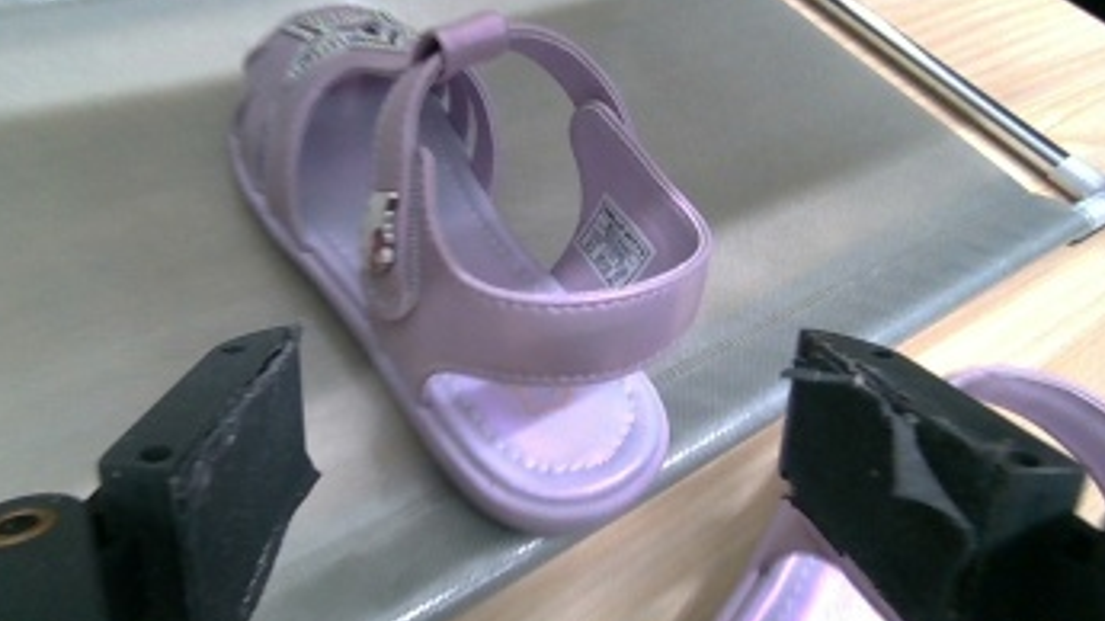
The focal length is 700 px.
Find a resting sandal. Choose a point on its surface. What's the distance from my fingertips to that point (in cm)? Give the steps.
Where the fingertips would meet: pixel (543, 382), depth ≈ 11.4 cm
Resting sandal: pixel (510, 344), depth ≈ 11.2 cm
Forward = object depth - fingertip depth = 11.2 - 11.4 = -0.2 cm
Right of the fingertips ≈ -0.5 cm
Down from the fingertips ≈ -0.6 cm
Total distance = √(forward² + right² + down²) = √((-0.2)² + (-0.5)² + (-0.6)²) = 0.8 cm
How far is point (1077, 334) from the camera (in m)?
0.229
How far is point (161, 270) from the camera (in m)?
0.191
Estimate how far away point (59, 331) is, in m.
0.176
